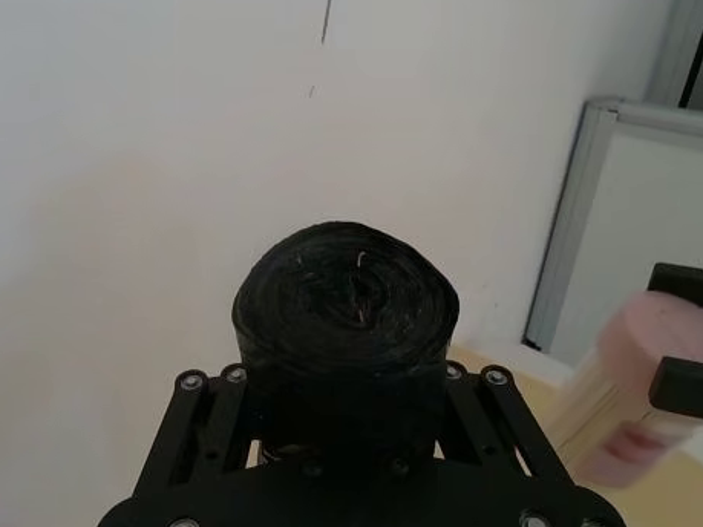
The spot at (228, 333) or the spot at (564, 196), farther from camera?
The more distant is the spot at (564, 196).
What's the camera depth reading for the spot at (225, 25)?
The depth is 25.3 cm.
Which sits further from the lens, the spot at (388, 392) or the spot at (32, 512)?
The spot at (32, 512), by depth.
